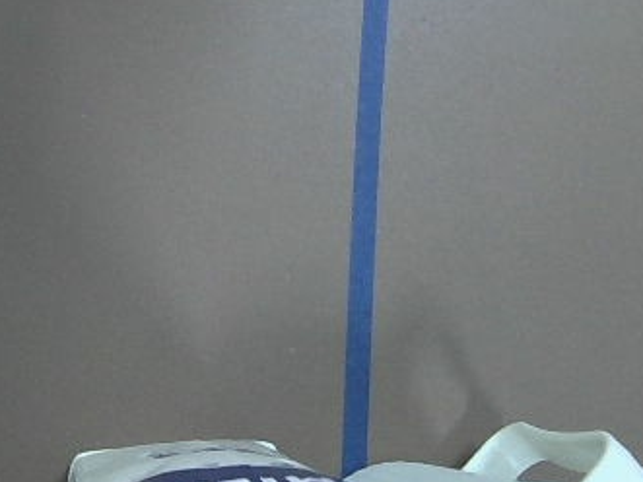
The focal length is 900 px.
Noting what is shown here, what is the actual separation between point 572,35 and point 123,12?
18.5cm

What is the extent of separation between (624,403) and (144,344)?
19.7 cm

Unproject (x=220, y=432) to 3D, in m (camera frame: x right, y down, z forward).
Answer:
(-0.037, 0.071, 0.327)

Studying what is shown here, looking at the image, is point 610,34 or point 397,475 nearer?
point 397,475

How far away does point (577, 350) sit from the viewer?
375mm

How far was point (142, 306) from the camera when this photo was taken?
325 millimetres

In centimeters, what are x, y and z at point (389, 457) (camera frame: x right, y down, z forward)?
(2.6, 8.3, 34.6)

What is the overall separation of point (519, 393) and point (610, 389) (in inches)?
1.60

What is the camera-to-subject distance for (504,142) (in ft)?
1.24

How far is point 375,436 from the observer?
0.34 m

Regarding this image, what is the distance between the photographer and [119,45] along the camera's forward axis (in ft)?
1.10

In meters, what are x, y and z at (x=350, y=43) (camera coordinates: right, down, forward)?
(0.011, -0.077, 0.363)

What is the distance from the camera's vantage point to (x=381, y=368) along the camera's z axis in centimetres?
34.9

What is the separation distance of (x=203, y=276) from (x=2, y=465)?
9.8 cm

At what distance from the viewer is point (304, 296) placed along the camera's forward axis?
344 millimetres

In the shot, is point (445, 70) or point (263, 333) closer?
point (263, 333)

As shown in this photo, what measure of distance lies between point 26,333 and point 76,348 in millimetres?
19

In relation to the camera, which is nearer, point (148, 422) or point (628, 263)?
point (148, 422)

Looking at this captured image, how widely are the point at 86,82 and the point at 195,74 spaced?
0.04m

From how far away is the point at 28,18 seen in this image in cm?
32.6

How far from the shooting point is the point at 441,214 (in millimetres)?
365

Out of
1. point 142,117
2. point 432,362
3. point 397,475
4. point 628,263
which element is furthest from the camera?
point 628,263

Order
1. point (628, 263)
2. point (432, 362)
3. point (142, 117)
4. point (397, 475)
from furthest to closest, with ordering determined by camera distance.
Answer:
point (628, 263)
point (432, 362)
point (142, 117)
point (397, 475)
